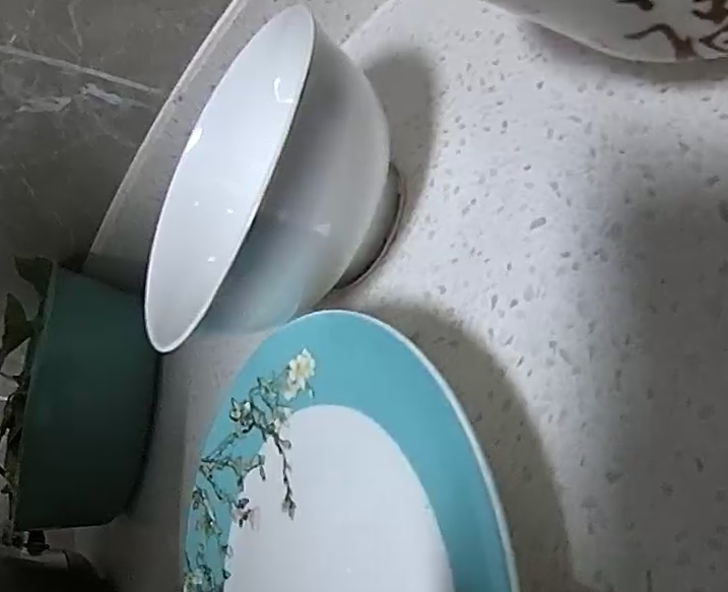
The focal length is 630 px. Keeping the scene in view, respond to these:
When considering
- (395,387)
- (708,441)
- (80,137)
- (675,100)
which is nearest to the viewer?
(708,441)

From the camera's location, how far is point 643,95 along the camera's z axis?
0.140m

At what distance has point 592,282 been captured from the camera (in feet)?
0.444

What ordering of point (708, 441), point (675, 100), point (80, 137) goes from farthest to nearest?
point (80, 137)
point (675, 100)
point (708, 441)

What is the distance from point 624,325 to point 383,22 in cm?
20.7

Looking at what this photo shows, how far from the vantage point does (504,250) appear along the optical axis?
0.163 m

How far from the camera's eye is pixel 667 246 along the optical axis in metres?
0.121

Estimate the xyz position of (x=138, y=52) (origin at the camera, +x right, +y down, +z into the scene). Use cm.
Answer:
(-12.3, -13.6, 30.1)

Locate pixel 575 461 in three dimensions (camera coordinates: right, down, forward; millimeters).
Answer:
(45, 35, 124)

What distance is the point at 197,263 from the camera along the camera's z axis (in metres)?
0.227

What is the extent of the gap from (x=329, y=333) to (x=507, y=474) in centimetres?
7.3

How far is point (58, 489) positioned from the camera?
0.337 meters

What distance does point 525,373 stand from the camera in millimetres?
143

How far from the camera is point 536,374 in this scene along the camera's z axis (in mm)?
140

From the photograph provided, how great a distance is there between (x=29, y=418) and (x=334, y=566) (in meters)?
0.241

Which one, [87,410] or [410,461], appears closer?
[410,461]

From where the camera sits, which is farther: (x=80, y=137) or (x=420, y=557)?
(x=80, y=137)

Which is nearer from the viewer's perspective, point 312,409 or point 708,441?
point 708,441

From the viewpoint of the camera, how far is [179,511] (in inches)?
12.46

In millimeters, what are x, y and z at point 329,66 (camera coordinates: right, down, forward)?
(-12, -64, 164)

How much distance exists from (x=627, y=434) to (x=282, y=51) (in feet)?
0.555

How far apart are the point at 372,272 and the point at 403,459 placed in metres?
0.078

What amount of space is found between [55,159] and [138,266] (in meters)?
0.105
